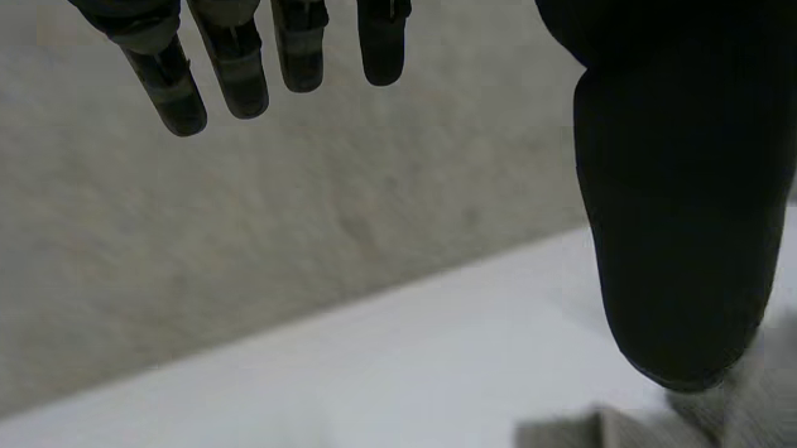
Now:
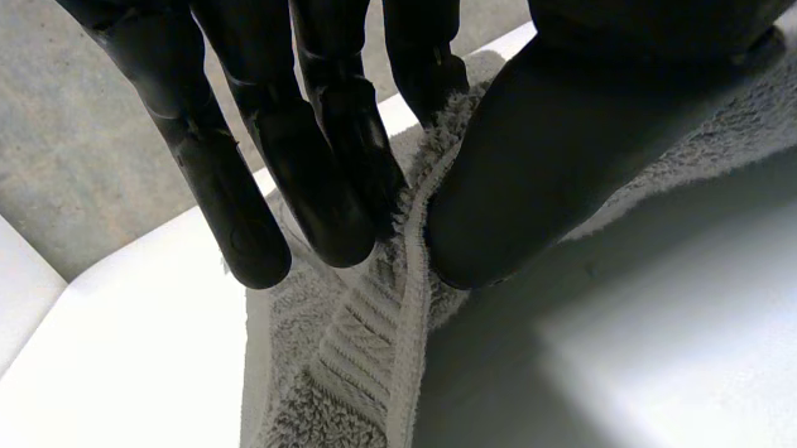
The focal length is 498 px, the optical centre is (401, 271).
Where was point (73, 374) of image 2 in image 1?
out of view
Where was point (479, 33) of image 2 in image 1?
[389, 278]
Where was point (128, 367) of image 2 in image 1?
out of view
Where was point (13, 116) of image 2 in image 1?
out of view
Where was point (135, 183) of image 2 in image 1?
[0, 369]
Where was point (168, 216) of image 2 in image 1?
[28, 406]
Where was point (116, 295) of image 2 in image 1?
out of view
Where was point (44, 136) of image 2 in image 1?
out of view
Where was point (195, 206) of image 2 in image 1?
[62, 399]
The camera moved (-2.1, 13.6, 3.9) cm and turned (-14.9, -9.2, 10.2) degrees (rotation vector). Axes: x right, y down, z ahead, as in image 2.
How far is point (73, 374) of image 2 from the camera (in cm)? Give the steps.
Match in image 1: out of view, so can't triangulate
Depth by eye ≈ 37.6 cm
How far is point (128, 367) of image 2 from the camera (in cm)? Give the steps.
Match in image 1: out of view, so can't triangulate
Depth by eye ≈ 34.6 cm
